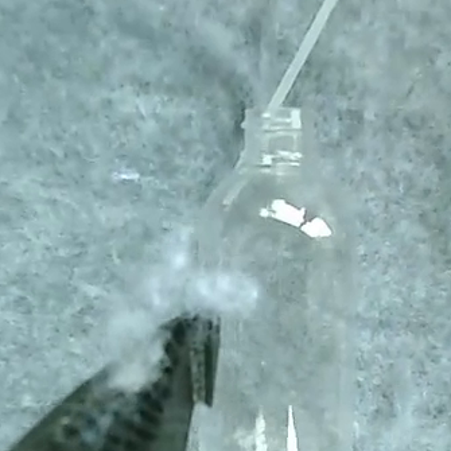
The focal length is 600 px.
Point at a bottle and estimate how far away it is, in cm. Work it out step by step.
Pixel: (275, 430)
Edges: (220, 321), (351, 320)
Span in the image = sqrt((351 - 220)^2 + (321 - 320)^2) = 131 px
Actual span: about 4.0 cm
Distance from the camera = focal length * actual span / span in the image = 600 * 4.0 / 131 = 18.3 cm
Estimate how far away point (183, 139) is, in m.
0.174
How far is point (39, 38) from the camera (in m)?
0.167
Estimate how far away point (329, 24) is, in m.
0.177
